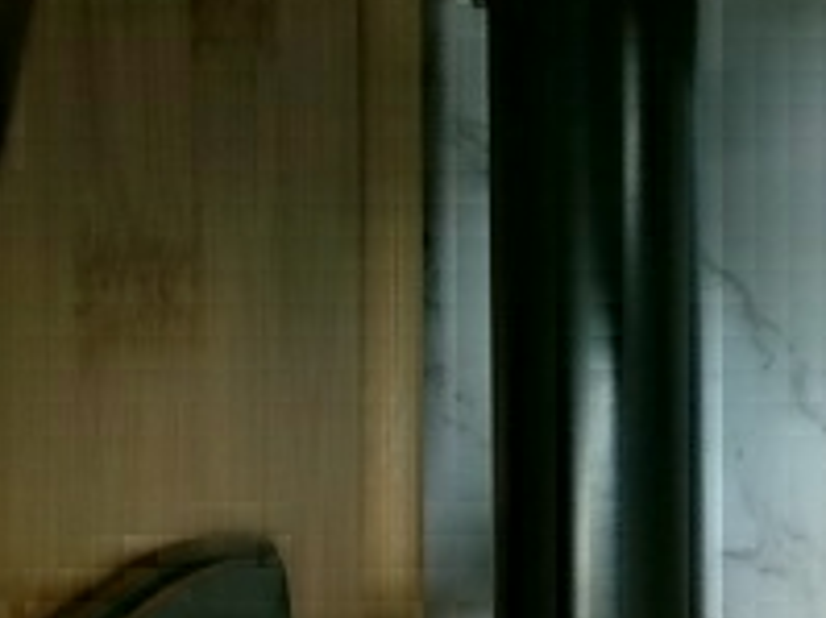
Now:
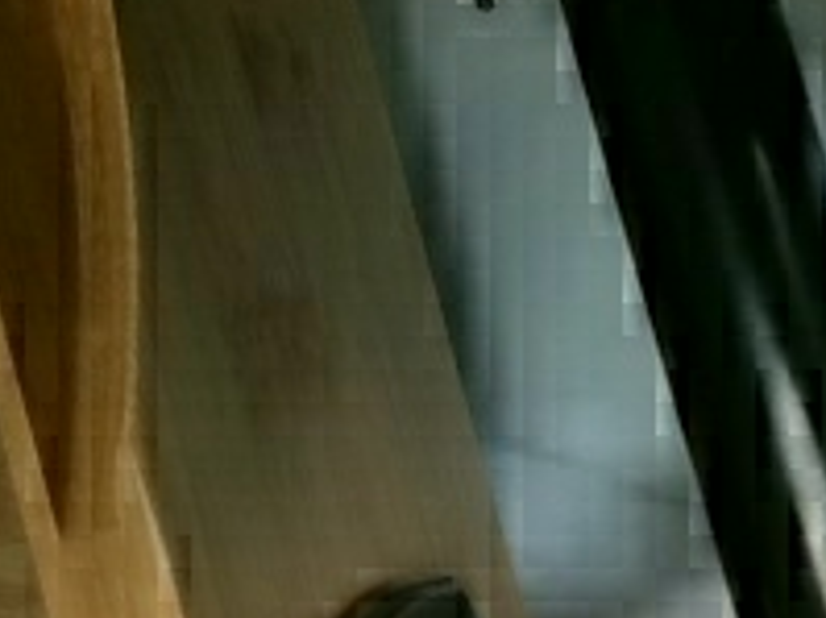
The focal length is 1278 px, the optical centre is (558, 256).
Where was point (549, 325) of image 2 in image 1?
out of view
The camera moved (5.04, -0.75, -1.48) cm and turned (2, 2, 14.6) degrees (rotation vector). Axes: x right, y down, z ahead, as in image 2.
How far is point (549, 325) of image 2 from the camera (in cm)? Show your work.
In image 1: out of view, so can't triangulate
Estimated depth ≈ 22.0 cm
